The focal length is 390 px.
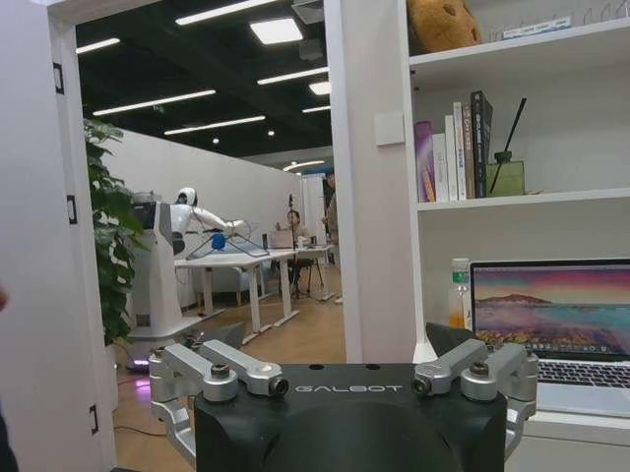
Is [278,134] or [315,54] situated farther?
[278,134]

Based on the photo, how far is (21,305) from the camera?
54.67 inches

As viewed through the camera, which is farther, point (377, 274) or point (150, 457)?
point (150, 457)

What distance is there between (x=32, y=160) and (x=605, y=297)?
181.7cm

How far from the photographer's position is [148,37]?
4.74m

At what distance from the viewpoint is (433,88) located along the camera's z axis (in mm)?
1095

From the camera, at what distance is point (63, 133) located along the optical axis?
5.316 ft

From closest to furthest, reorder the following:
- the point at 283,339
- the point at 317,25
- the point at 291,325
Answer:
the point at 283,339
the point at 291,325
the point at 317,25

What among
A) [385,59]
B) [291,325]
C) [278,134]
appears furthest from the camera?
[278,134]

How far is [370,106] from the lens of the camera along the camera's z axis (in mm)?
1198

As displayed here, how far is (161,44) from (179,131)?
2.19 meters

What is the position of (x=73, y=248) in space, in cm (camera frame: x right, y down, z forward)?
(-99.4, 3.2, 159.6)

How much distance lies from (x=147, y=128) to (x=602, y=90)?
7221 mm

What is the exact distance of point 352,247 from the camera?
1233mm

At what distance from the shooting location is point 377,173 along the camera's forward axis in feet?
3.96

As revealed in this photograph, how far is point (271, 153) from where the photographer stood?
699.9 centimetres

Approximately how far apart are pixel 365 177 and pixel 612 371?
0.78 meters

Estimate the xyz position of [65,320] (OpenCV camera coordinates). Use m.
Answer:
(-0.989, 0.318, 1.537)

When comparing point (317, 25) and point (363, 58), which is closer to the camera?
point (363, 58)

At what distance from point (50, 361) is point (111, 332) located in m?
0.82

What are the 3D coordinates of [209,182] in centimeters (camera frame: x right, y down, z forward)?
(-142.8, -79.4, 528.9)

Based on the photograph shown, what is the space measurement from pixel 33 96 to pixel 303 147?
217.92 inches

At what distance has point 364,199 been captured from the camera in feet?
4.02
